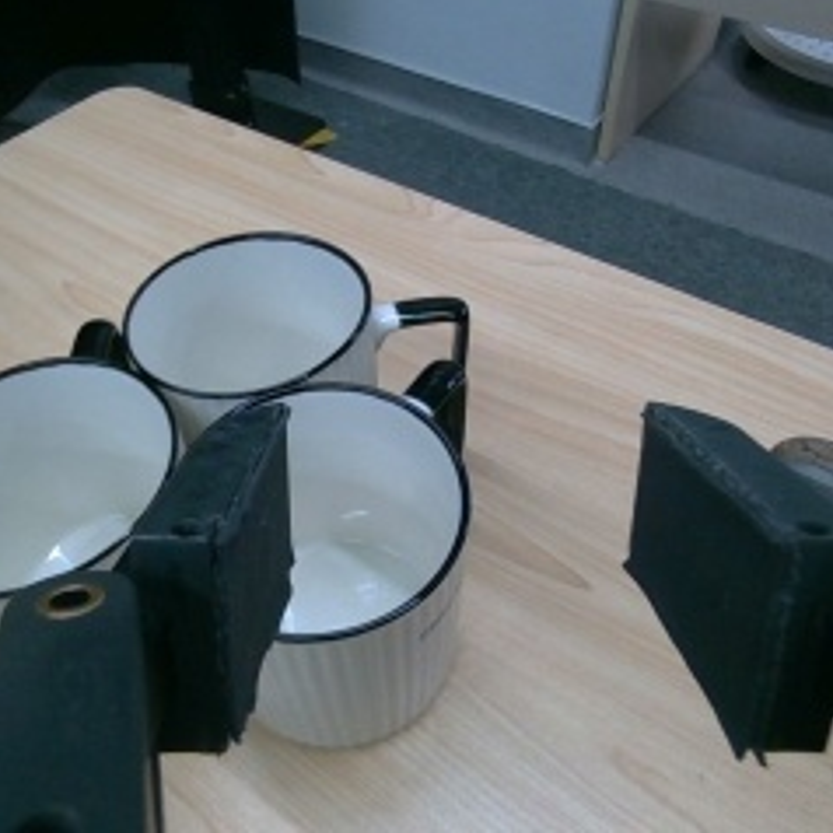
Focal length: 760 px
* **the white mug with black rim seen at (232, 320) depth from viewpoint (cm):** 30.8
